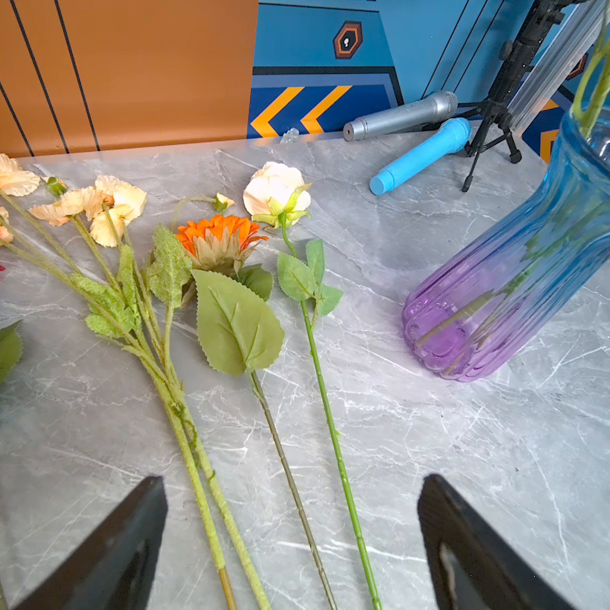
How much should the hand move in the plane normal to the approach direction to point right at the white rose seen at (273, 183)? -> Left by 2.4cm; up by 2.5cm.
left or right for the orange daisy seen at (219, 242) -> Left.
What is the forward (approach-axis) distance from the jaw tips to the orange daisy seen at (219, 242)? -> 22.7cm.
How far must the jaws travel forward to reach the level of the white rose seen at (273, 183)? -> 33.0cm.
If you want to line up with the vase seen at (484, 303), is it a left or a right move? -> Right.
